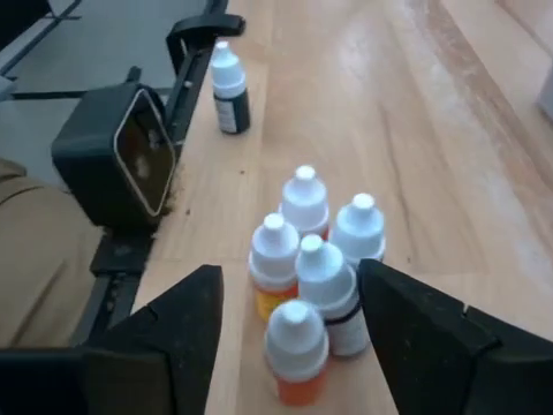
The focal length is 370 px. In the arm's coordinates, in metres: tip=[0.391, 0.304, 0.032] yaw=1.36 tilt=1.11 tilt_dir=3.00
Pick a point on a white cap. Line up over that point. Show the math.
White cap: at (296, 339)
Going straight down, the gripper lands at: (292, 271)
Offset right in the image ≈ 0.000 m
Offset up in the image ≈ -0.021 m
Image right, in the arm's axes = (cos(yaw), sin(yaw)) = (cos(1.36), sin(1.36)) = (0.209, 0.978)
Image up, in the arm's axes = (-sin(yaw), cos(yaw)) = (-0.978, 0.209)
Move = offset right × image right + offset up × image up = 0.000 × (0.209, 0.978) + (-0.021) × (-0.978, 0.209) = (0.021, -0.004) m
New position = tip + move = (0.391, 0.304) + (0.021, -0.004) = (0.412, 0.300) m
Length of the move = √(0.021² + (-0.004)²) = 0.021 m
Lined up before the move (within 0.02 m)? 0.021 ≥ 0.02, so no
